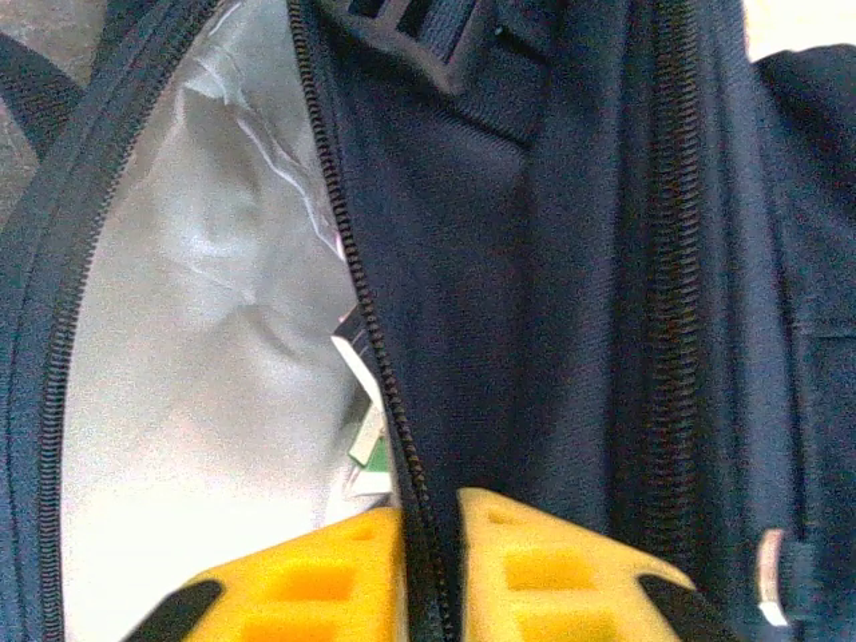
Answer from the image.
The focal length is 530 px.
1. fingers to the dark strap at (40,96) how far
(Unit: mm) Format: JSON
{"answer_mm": 170}
